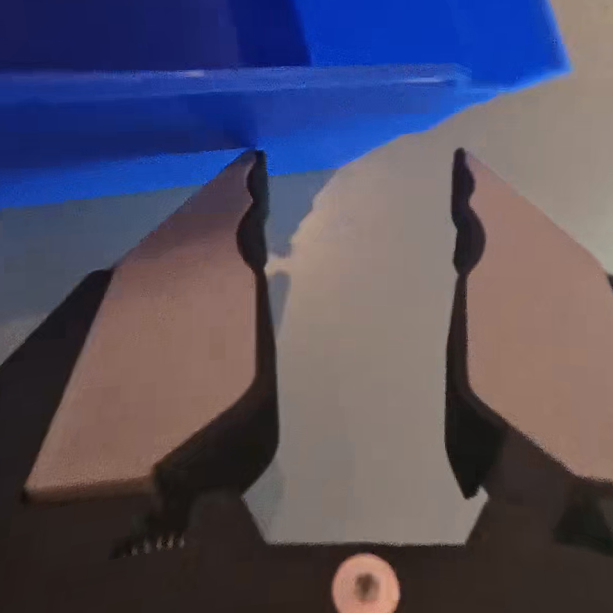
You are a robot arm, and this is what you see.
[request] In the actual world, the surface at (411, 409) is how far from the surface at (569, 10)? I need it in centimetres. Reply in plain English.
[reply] roughly 24.4 cm
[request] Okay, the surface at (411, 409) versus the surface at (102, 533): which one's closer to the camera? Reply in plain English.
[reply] The surface at (102, 533), it seems.
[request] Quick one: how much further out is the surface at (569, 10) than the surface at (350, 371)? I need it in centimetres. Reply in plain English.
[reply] Something like 7.5 cm.
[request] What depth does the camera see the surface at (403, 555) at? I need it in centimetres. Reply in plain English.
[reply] Maybe 5.7 cm.
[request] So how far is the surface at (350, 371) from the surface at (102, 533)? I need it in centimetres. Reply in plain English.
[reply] Somewhere around 14.7 cm.
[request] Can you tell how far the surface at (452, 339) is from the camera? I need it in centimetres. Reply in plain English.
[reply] The depth is 8.2 cm.
